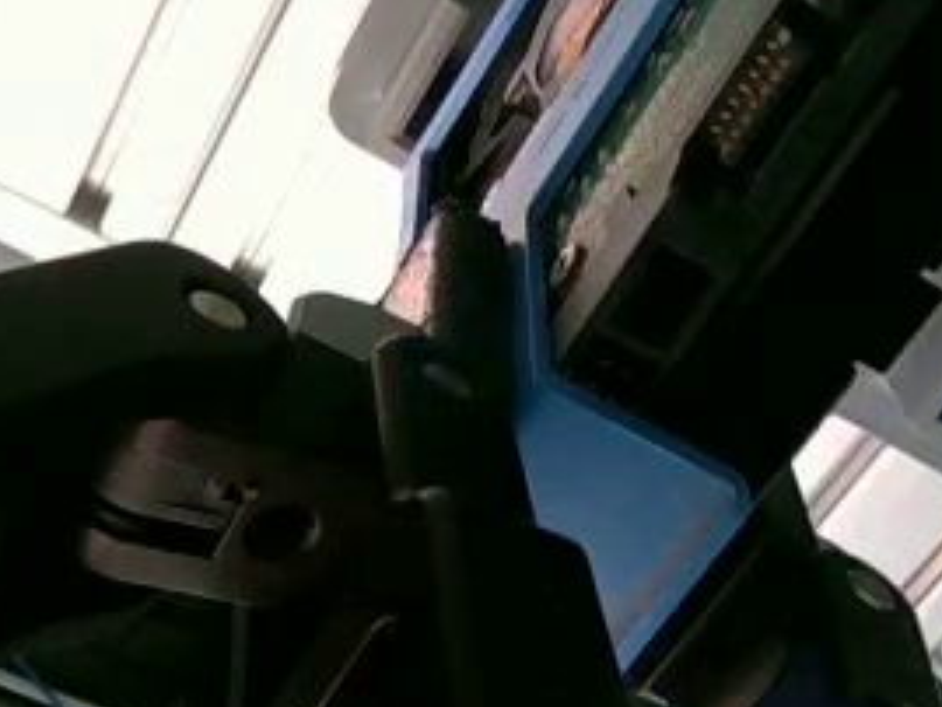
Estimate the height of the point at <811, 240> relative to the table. Its height is 19.9 cm.
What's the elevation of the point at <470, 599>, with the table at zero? Its height is 24.0 cm.
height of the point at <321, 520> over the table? Its height is 21.8 cm.
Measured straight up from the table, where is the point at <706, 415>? Its height is 19.8 cm.
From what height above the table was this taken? It's 30.9 cm up.
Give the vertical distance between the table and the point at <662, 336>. It's 19.7 cm up.
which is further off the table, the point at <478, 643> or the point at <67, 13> It's the point at <478, 643>.
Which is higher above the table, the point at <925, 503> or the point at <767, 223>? It's the point at <767, 223>.
